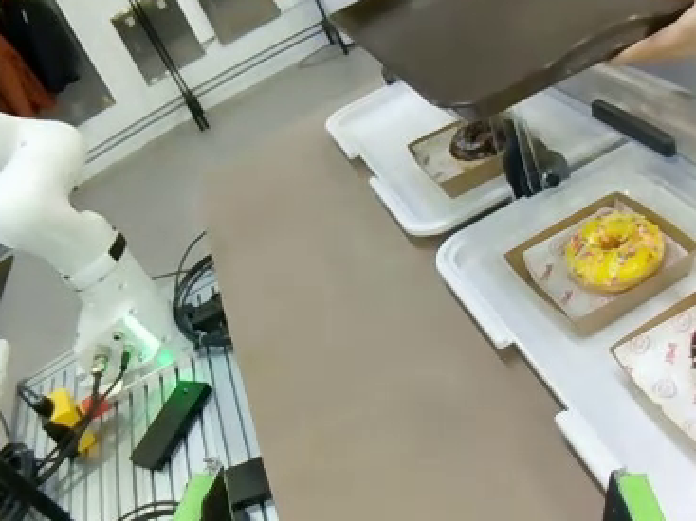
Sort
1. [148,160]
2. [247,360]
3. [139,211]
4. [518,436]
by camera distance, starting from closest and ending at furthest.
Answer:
[518,436] < [247,360] < [139,211] < [148,160]

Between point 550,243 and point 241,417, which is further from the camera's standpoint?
point 241,417

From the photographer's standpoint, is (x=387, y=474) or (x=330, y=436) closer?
(x=387, y=474)

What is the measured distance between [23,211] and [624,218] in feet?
2.58

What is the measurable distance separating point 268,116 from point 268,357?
3034 millimetres

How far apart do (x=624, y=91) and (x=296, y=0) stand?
3896 millimetres

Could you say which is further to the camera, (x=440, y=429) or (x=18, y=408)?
(x=18, y=408)

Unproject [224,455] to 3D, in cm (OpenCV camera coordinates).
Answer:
(-16.4, 25.4, 86.9)

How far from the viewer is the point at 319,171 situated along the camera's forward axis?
1.05m

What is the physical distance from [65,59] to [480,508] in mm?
3987

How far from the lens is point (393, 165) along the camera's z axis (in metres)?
0.95

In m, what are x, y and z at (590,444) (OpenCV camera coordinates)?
(0.177, 0.134, 0.469)

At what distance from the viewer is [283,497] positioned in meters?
0.58

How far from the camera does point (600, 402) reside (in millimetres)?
512

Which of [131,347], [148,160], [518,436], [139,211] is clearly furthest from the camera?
[148,160]

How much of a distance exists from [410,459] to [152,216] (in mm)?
2892

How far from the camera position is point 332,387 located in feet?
2.19

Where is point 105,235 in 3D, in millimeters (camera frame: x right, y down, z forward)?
(-379, -41, 1032)

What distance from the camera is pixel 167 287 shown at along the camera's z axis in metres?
1.24

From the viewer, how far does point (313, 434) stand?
24.82 inches

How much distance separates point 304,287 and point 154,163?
3.24 meters

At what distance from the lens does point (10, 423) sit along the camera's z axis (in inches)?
45.06

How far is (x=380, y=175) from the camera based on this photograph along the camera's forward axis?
92.0 cm
